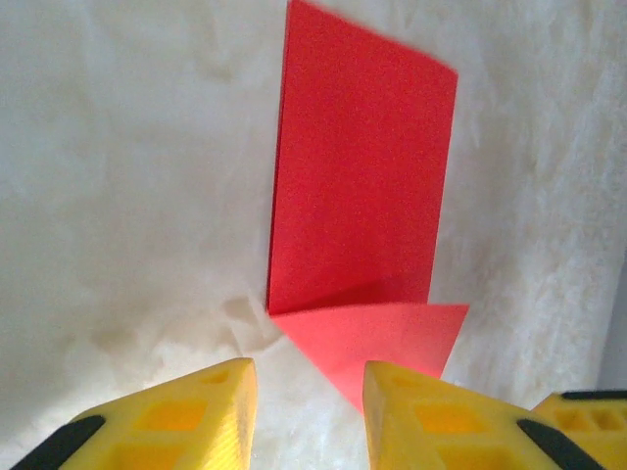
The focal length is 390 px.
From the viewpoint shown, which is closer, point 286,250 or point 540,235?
point 286,250

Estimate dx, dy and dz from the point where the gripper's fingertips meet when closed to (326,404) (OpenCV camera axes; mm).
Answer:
(7, 35, 65)

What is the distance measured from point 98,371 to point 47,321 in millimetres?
19

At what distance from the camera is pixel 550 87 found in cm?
25.8

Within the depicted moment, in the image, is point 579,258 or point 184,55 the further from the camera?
point 579,258

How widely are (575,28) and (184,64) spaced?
0.300 metres

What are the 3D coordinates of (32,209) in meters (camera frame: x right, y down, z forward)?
(-0.060, -0.006, 0.083)

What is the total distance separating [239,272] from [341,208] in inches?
1.84

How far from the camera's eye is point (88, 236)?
0.092 meters

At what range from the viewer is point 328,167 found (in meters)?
0.137

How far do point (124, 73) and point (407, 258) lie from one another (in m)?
0.134

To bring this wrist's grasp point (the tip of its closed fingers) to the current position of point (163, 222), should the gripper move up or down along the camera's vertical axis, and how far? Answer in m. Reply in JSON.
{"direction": "up", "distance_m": 0.038}

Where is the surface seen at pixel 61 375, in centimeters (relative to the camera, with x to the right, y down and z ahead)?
(-6.0, 3.3, 9.2)

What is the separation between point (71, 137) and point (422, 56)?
0.138 meters

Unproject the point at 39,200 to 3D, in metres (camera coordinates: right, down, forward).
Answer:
(-0.059, -0.008, 0.084)

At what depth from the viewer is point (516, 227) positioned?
0.848ft

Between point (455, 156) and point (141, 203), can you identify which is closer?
point (141, 203)

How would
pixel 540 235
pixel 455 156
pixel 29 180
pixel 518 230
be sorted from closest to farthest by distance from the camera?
pixel 29 180, pixel 455 156, pixel 518 230, pixel 540 235

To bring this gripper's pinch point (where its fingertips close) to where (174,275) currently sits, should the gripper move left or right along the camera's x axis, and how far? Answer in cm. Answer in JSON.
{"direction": "left", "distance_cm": 3.8}

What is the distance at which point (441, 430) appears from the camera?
71mm

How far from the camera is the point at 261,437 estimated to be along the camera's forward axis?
0.138m

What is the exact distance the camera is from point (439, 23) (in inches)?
6.57

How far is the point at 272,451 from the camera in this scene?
0.143 meters

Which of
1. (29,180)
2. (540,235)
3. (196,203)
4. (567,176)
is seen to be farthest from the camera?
(567,176)

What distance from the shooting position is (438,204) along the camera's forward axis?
189 millimetres

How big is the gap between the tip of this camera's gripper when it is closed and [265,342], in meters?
0.041
